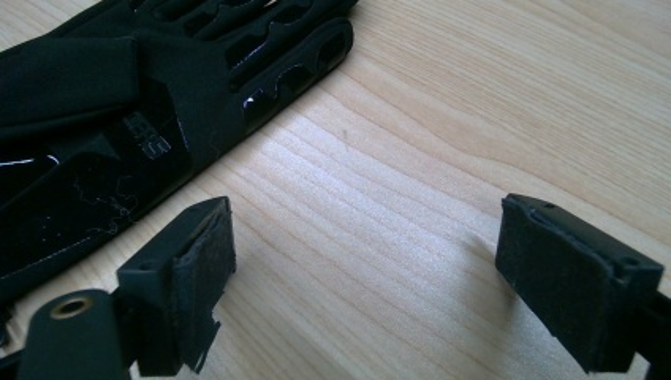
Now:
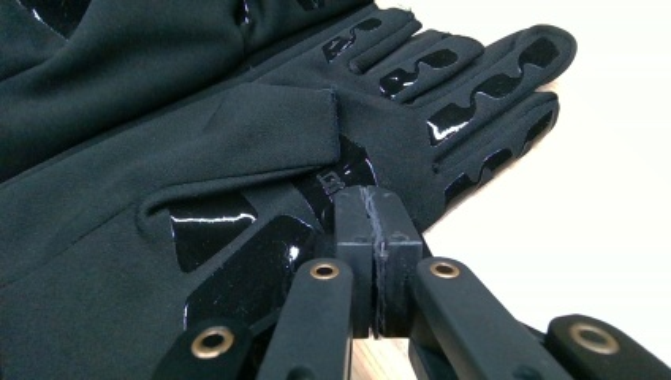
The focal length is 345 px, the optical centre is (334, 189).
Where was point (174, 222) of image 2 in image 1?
out of view
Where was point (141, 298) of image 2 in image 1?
out of view
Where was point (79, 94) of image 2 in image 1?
out of view
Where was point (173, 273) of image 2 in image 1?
out of view
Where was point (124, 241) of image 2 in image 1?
out of view
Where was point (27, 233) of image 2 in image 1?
out of view
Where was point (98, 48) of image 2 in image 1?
out of view
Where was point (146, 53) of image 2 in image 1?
out of view
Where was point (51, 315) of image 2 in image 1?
out of view
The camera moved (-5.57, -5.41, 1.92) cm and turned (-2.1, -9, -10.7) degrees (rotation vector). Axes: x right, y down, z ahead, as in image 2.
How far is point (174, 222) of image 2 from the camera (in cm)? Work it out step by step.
Match in image 1: out of view, so can't triangulate
Depth by eye ≈ 10.8 cm
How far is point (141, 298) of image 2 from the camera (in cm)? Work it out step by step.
Match in image 1: out of view, so can't triangulate
Depth by eye ≈ 10.2 cm
